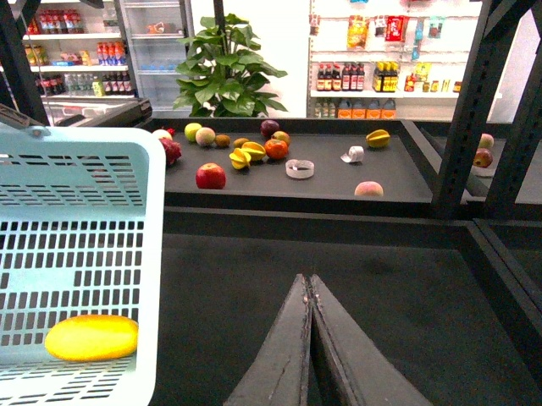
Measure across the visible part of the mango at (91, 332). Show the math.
Physical size ≈ 5.5 cm
Edge pixels: (91, 315), (91, 360)
Size in the image = 360 − 315 = 45 px
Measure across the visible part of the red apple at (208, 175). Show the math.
Physical size ≈ 9.6 cm
Edge pixels: (196, 175), (225, 175)
Size in the image = 225 − 196 = 29 px
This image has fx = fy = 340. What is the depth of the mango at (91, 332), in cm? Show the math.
Depth = focal length × physical size ÷ size in the image = 340 × 5.5 ÷ 45 = 41.6 cm
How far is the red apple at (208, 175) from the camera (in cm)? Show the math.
Depth = focal length × physical size ÷ size in the image = 340 × 9.6 ÷ 29 = 112.6 cm
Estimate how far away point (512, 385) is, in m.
0.518
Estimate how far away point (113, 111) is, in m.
1.661
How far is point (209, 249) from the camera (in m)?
0.818
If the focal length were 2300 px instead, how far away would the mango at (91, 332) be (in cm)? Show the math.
Depth = focal length × physical size ÷ size in the image = 2300 × 5.5 ÷ 45 = 281.1 cm
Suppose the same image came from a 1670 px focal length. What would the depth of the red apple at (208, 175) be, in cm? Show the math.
Depth = focal length × physical size ÷ size in the image = 1670 × 9.6 ÷ 29 = 552.8 cm
